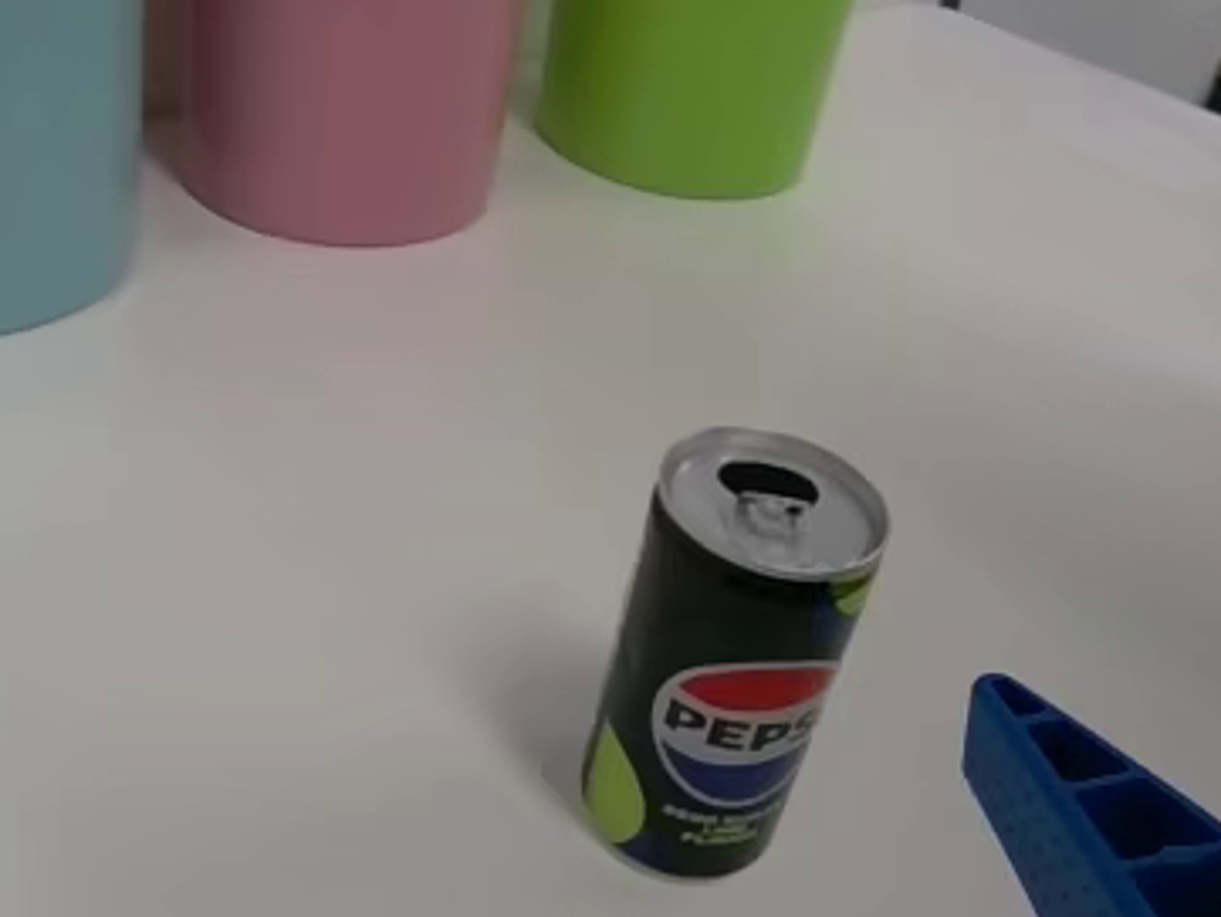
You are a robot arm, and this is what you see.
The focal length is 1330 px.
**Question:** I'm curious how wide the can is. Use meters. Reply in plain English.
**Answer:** Just about 0.048 m.

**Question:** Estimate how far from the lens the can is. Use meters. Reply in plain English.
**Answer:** 0.283 m.

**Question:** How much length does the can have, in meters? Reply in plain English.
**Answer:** Around 0.112 m long.

